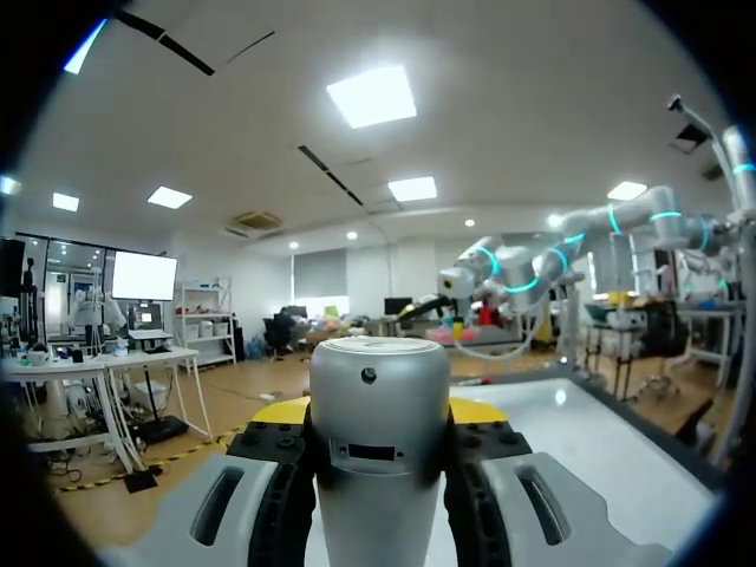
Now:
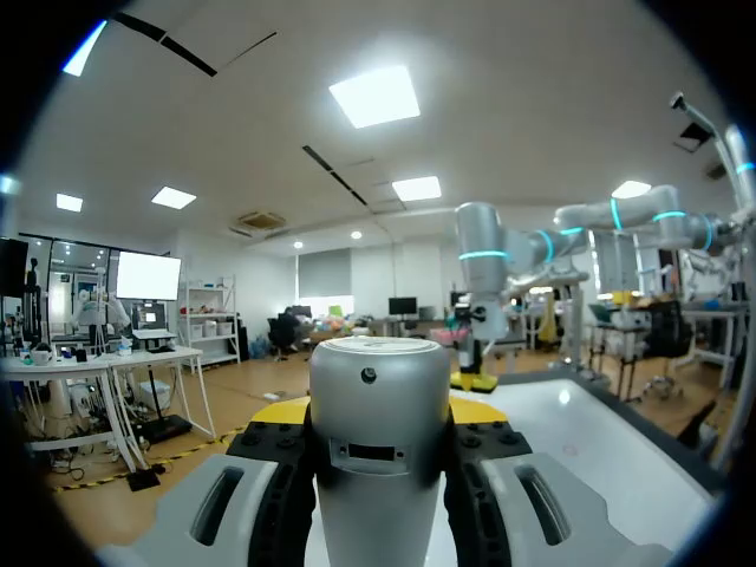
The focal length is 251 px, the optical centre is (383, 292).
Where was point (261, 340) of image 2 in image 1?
[257, 341]
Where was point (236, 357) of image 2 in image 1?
[232, 357]
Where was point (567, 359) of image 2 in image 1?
[563, 359]
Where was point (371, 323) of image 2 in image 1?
[367, 323]
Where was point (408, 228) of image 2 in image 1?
[403, 228]
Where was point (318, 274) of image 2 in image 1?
[313, 274]
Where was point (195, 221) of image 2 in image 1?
[191, 221]
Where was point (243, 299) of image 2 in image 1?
[239, 299]
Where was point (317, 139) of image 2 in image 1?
[313, 140]
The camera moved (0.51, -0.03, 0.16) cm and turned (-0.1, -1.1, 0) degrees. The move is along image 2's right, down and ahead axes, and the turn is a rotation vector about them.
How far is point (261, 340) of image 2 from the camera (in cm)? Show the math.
In image 1: (257, 341)
Lens distortion: too large to triangulate
Estimated depth ≈ 499.5 cm
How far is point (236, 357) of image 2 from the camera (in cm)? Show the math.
In image 1: (232, 357)
Lens distortion: too large to triangulate
Estimated depth ≈ 413.7 cm
